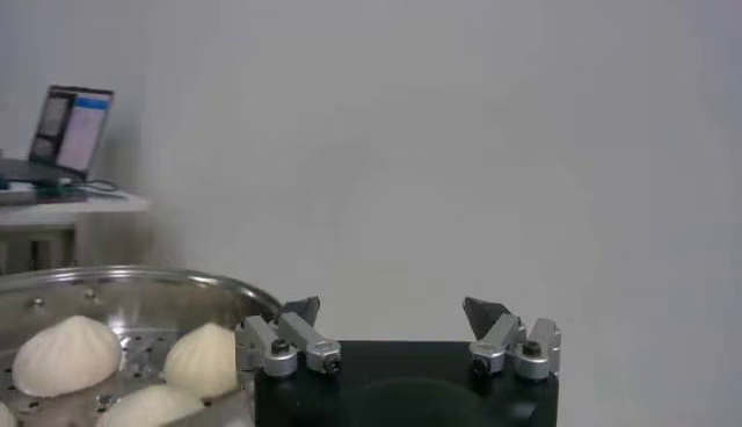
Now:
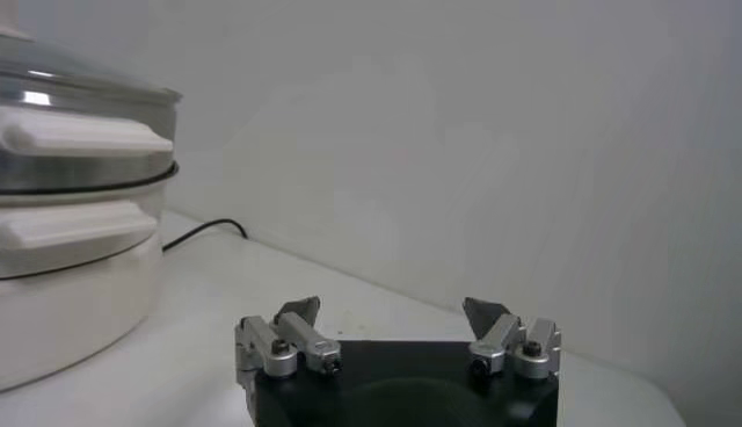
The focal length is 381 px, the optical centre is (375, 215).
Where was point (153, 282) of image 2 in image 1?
out of view
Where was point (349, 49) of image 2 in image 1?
[475, 219]
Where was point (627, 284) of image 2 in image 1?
out of view
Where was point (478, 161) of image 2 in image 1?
[662, 379]
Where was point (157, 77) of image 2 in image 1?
[281, 230]
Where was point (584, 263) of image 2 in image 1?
out of view
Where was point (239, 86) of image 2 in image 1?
[356, 247]
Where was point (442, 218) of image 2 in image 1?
out of view
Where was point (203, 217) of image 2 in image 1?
hidden
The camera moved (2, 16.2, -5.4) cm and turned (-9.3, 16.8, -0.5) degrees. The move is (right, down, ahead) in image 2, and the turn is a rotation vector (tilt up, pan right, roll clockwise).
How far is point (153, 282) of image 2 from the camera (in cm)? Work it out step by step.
In image 1: out of view, so can't triangulate
Depth ≈ 36.2 cm
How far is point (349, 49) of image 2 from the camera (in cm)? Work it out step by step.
In image 1: (475, 219)
Lens distortion: small
Without the rotation = (475, 219) rotated by (9.3, -16.8, 0.5) degrees = (362, 158)
Disparity in y = 158 - 49 = 109 px
Pixels from centre = 158 - 215 = -57 px
Depth = (focal length * move down - pixels from centre * move ahead) / disparity = (381 * 16.2 - (-57) * (-5.4)) / 109 = (6172.2 - 307.8) / 109 = 5864.4 / 109 = 53.8 cm
